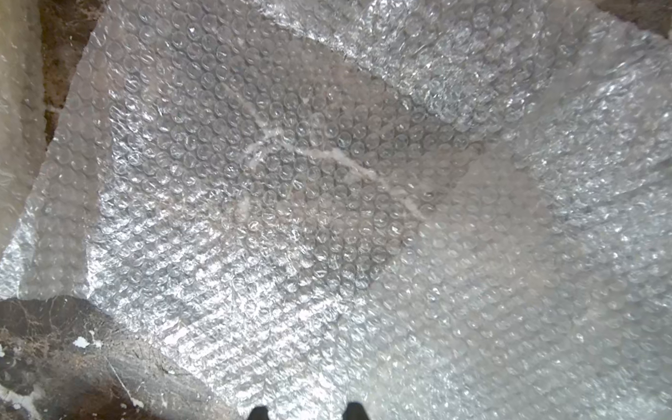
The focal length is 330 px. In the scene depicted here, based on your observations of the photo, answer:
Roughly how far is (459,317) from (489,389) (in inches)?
1.89

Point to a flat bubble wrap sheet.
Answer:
[346,197]

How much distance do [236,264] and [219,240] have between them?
0.062ft

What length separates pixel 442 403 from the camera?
0.707ft

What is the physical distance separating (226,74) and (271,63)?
0.031 meters

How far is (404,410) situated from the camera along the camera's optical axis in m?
0.215

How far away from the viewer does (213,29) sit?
0.708 feet

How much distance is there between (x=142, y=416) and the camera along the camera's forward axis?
0.702 feet

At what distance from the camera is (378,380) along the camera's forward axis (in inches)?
8.45

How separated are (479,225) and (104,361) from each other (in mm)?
270

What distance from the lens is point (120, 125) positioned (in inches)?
8.36

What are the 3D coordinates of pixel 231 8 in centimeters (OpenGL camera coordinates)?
(-6.8, 12.0, -21.7)

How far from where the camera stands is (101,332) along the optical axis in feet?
0.699

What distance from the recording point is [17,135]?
173 mm

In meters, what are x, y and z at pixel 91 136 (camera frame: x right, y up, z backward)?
(-0.165, 0.046, -0.211)
